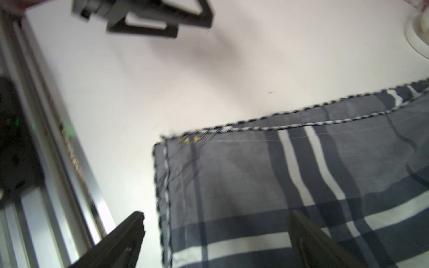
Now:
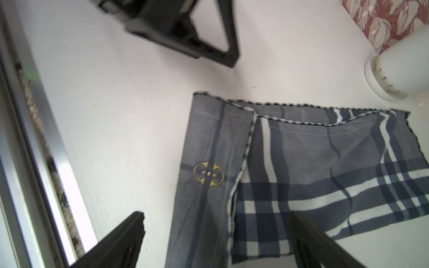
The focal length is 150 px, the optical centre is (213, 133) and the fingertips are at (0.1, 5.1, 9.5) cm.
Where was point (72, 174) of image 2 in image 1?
[110, 215]
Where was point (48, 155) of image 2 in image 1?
[91, 201]
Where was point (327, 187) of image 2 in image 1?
[409, 189]
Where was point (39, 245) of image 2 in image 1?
out of view
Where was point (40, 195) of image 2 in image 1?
[88, 241]
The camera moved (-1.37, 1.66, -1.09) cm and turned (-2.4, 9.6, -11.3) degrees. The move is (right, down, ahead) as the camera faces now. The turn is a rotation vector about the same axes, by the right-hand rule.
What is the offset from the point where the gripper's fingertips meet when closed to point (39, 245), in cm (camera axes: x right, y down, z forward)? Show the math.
Same point in image 1: out of view, so can't triangulate
Depth ≈ 15.6 cm
Right of the camera ≈ -18.1 cm
Down from the camera ≈ 10.8 cm
Offset = (right, down, depth) - fingertips = (-18.1, 10.8, 15.6) - (0.1, 5.1, 9.5) = (-18.2, 5.7, 6.1) cm
Would closing now pinch that exact spot? no
